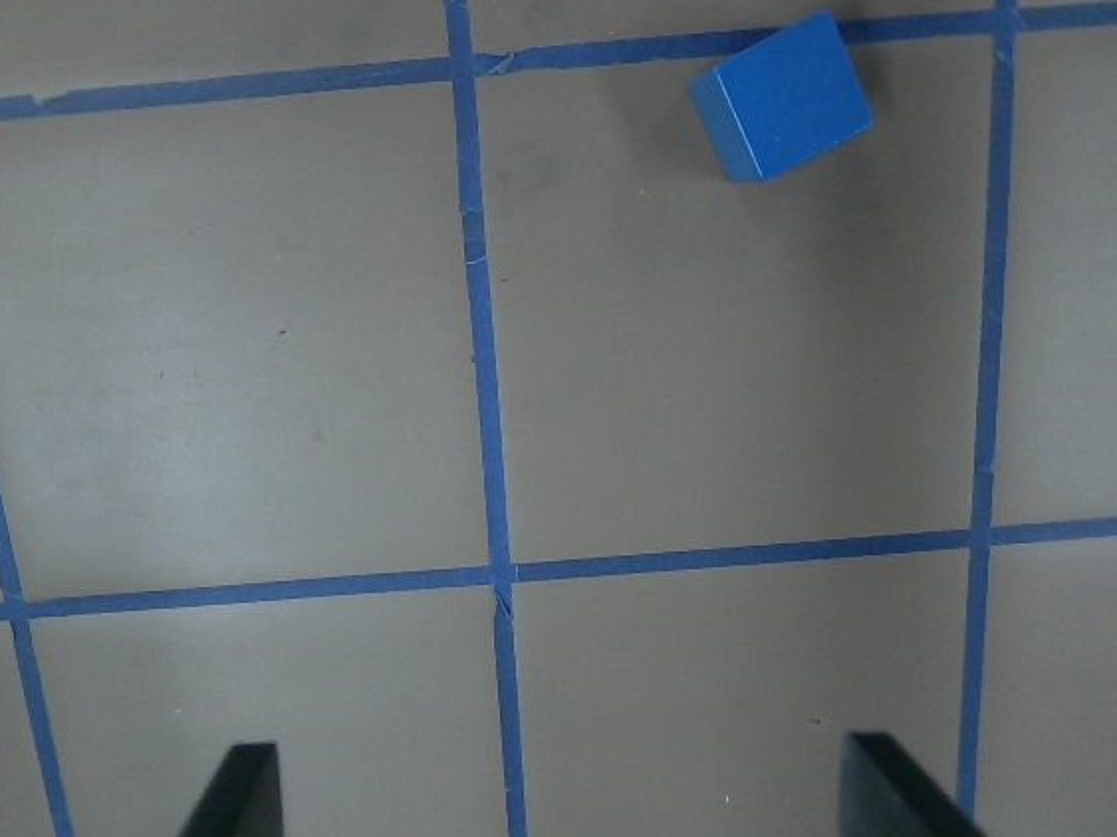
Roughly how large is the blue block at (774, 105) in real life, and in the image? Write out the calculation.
Real size ≈ 6.0 cm
Opposite edges: (711, 135), (852, 68)
Apparent size = √((852 − 711)² + (135 − 68)²) = 156 px
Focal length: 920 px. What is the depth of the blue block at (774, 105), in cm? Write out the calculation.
Depth = focal length × real size / apparent size = 920 × 6.0 / 156 = 35.4 cm
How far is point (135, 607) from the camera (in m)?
0.47
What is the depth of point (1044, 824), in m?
0.49
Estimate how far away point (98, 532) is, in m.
0.46
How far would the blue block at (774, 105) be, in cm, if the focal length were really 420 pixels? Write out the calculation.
Depth = focal length × real size / apparent size = 420 × 6.0 / 156 = 16.2 cm
